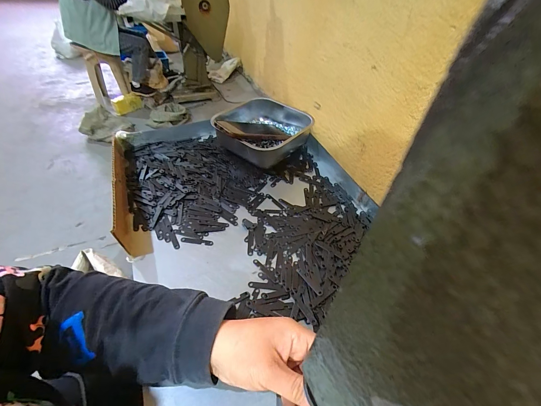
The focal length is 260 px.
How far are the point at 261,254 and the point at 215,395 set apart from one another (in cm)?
18.7

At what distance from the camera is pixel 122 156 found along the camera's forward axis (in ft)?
1.765

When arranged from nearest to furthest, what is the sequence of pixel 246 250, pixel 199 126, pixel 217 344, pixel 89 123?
pixel 217 344 → pixel 246 250 → pixel 199 126 → pixel 89 123

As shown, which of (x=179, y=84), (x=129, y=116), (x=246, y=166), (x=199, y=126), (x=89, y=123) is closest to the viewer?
(x=246, y=166)

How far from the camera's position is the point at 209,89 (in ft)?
8.000

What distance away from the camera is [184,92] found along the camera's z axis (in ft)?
8.086

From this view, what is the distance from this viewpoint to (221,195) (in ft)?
1.635

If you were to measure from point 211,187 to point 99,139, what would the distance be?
1953 millimetres

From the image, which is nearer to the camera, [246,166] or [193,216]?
[193,216]

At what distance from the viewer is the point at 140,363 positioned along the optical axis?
250 mm

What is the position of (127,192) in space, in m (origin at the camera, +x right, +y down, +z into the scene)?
(-0.262, -0.019, 0.486)

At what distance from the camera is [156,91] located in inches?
91.43

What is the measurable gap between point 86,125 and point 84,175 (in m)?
0.448

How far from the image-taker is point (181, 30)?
1.941 meters

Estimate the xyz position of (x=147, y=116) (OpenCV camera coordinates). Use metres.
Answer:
(-1.021, -0.719, 2.198)

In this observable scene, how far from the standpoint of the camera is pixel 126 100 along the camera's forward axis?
2.301 m

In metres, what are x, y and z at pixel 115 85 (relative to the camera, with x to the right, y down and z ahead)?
(-1.411, -1.064, 2.398)

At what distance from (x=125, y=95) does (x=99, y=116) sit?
19.51 inches

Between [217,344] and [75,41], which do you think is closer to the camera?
[217,344]

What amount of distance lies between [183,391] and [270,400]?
94 millimetres

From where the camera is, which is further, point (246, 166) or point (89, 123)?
point (89, 123)

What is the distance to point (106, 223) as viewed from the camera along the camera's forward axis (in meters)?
1.499

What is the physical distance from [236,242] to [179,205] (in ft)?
0.427
